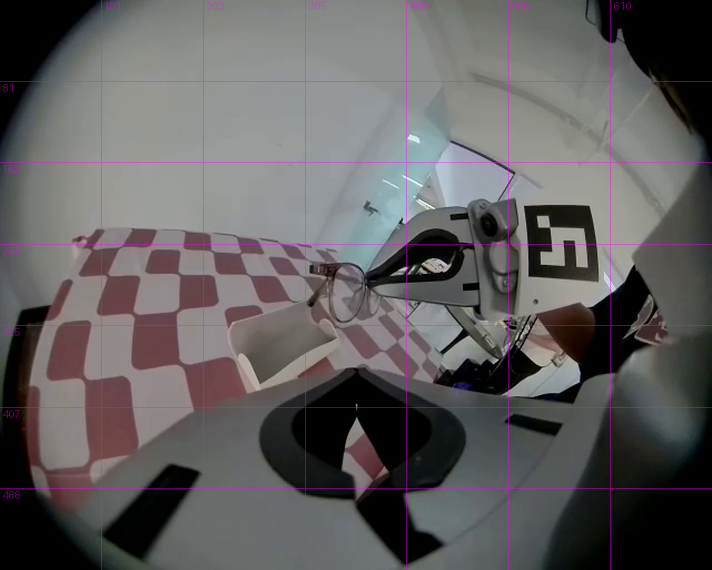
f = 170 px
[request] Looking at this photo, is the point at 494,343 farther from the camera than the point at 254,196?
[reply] yes
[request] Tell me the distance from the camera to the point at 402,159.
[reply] approximately 135.3 centimetres
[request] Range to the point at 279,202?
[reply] approximately 98.4 centimetres
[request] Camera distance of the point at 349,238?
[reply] approximately 163.9 centimetres
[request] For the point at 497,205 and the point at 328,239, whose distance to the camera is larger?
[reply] the point at 328,239
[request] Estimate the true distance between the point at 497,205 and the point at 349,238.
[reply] approximately 160.3 centimetres
